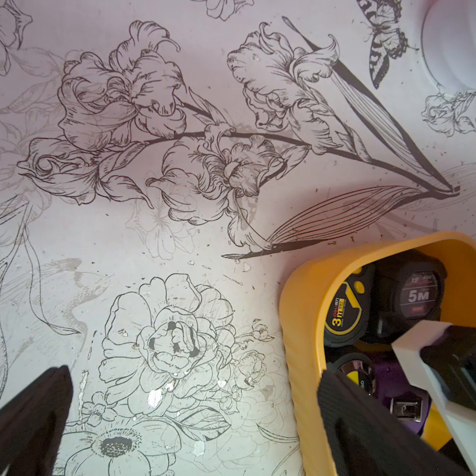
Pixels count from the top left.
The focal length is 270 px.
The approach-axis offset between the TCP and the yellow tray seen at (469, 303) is 10.8 centimetres.
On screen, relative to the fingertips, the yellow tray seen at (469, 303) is higher.
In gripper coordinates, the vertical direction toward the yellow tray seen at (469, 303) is down.
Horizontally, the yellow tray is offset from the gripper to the right.
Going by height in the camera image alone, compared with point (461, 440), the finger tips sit higher.
